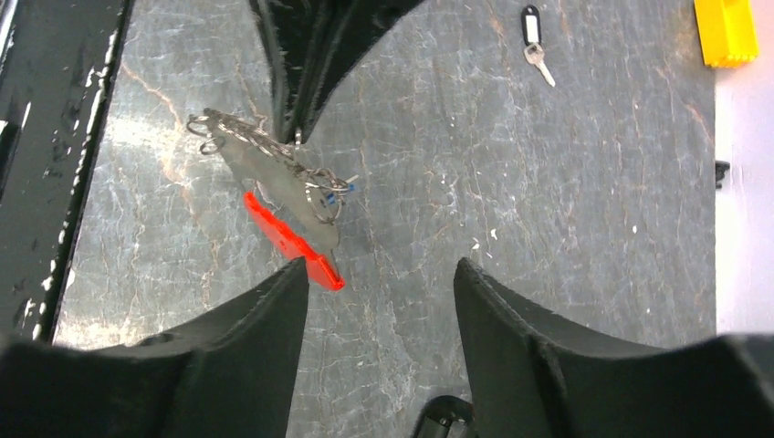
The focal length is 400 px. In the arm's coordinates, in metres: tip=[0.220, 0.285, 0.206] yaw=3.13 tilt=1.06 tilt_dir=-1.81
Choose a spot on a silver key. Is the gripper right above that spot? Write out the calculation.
Silver key: at (533, 52)
Spot straight below the gripper: (298, 267)
Offset right in the image ≈ 0.255 m
Offset up in the image ≈ 0.241 m
Image right, in the arm's axes = (cos(yaw), sin(yaw)) = (cos(3.13), sin(3.13)) = (-1.000, 0.012)
Image up, in the arm's axes = (-sin(yaw), cos(yaw)) = (-0.012, -1.000)
Move = offset right × image right + offset up × image up = 0.255 × (-1.000, 0.012) + 0.241 × (-0.012, -1.000) = (-0.258, -0.238) m
New position = tip + move = (0.220, 0.285) + (-0.258, -0.238) = (-0.038, 0.047) m
Distance to move = √((-0.258)² + (-0.238)²) = 0.351 m
Lined up (within 0.02 m)? 0.351 ≥ 0.02, so no
